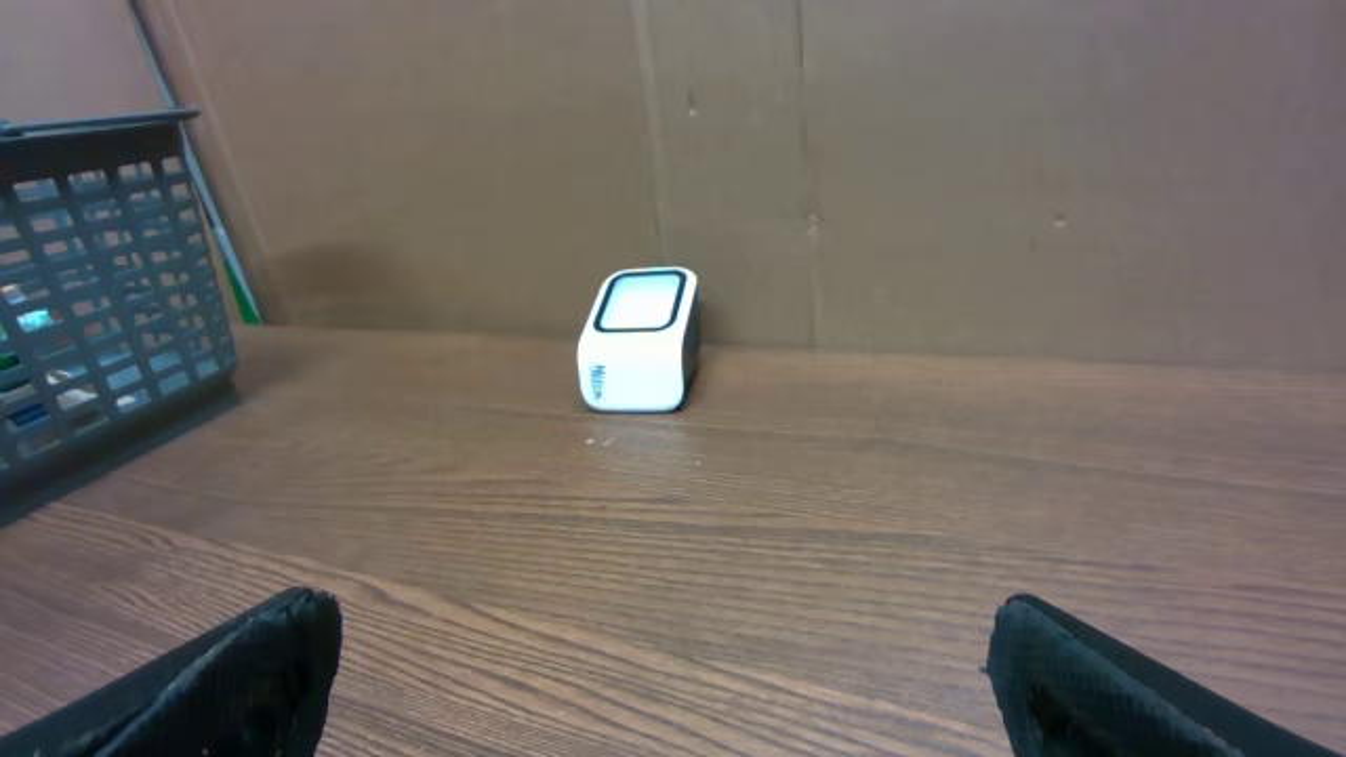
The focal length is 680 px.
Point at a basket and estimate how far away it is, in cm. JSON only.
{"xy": [114, 322], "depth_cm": 57.0}
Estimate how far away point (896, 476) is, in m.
0.441
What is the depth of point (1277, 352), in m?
0.498
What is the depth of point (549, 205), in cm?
69.7
